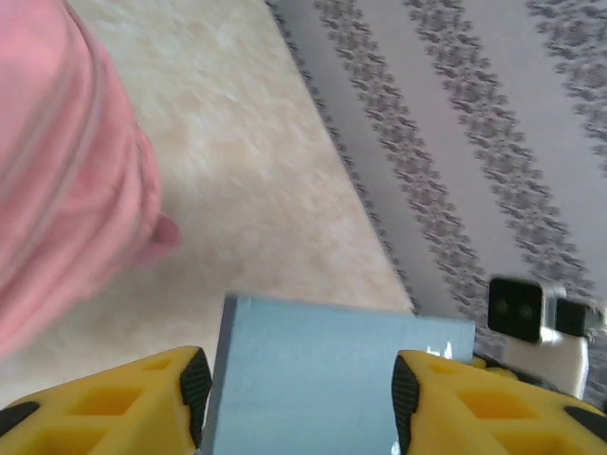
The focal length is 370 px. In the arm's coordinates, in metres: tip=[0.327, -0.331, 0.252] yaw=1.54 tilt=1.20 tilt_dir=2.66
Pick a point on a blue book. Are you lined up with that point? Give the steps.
Blue book: at (323, 370)
Spot straight below the gripper: (23, 413)
Offset right in the image ≈ 0.073 m
Offset up in the image ≈ 0.015 m
Image right, in the arm's axes = (cos(yaw), sin(yaw)) = (cos(1.54), sin(1.54)) = (0.031, 1.000)
Image up, in the arm's axes = (-sin(yaw), cos(yaw)) = (-1.000, 0.031)
Move = offset right · image right + offset up · image up = 0.073 · (0.031, 1.000) + 0.015 · (-1.000, 0.031) = (-0.013, 0.073) m
Target = tip + move = (0.327, -0.331) + (-0.013, 0.073) = (0.314, -0.258) m
Distance to move = √((-0.013)² + 0.073²) = 0.074 m
Lined up (within 0.02 m)? 0.074 ≥ 0.02, so no
